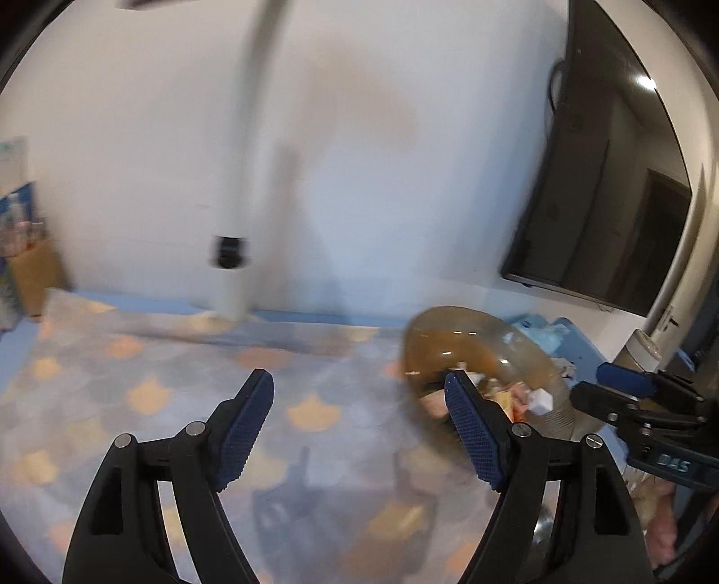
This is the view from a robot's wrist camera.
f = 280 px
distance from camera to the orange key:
No orange key in view
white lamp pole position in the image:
(237,251)
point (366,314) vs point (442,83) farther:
Point (366,314)
